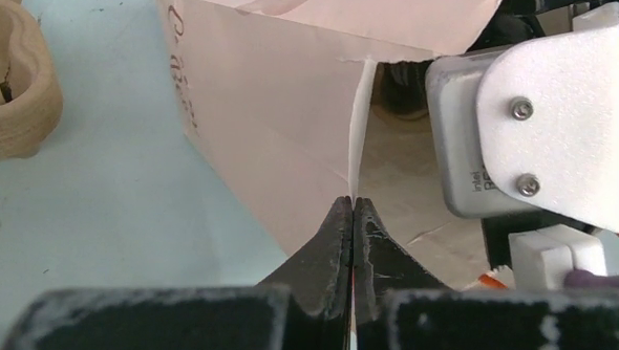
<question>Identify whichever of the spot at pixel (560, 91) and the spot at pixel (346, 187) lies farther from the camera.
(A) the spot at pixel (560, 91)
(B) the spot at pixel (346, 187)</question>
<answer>B</answer>
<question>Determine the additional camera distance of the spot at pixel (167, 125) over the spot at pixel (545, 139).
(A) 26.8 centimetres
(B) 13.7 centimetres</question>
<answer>A</answer>
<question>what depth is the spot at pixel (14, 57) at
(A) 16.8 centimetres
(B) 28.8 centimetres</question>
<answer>B</answer>
